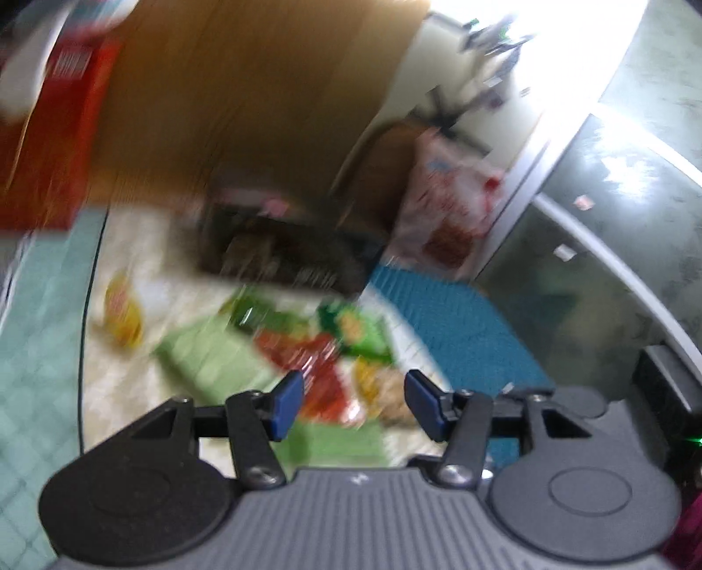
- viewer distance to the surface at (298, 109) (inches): 14.2
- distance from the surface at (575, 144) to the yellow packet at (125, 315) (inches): 31.0
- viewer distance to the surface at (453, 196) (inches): 19.2
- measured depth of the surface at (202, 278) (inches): 11.2
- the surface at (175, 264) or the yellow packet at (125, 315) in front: yellow packet at (125, 315)
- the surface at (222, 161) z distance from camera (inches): 14.4
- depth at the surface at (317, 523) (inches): 1.8
